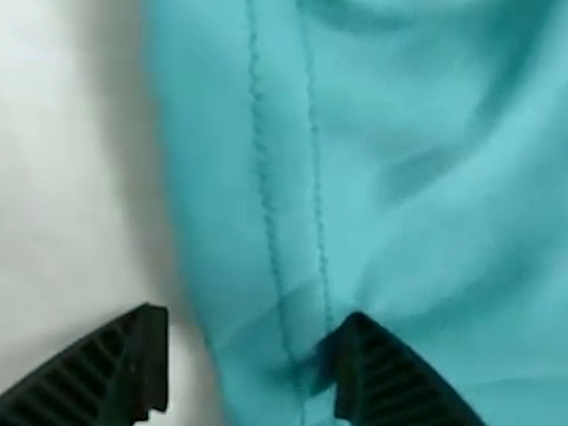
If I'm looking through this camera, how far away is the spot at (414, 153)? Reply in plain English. In this image, the depth of the spot at (414, 153) is roughly 13.3 cm.
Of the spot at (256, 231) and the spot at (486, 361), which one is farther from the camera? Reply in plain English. As for the spot at (486, 361) and the spot at (256, 231), the farther away is the spot at (486, 361).
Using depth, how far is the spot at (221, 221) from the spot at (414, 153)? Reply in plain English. The distance from the spot at (221, 221) to the spot at (414, 153) is 3.7 cm.
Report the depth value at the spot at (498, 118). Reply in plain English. Judging by eye, the spot at (498, 118) is 13.4 cm from the camera.
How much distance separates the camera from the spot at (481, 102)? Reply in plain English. From the lens, the spot at (481, 102) is about 13.3 cm away.
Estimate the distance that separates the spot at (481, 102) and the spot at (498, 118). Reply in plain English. Measured point to point, the spot at (481, 102) and the spot at (498, 118) are 0.4 cm apart.
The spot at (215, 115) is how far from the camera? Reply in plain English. From the viewpoint of this photo, the spot at (215, 115) is 11.8 cm away.
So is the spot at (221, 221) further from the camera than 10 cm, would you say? Yes.
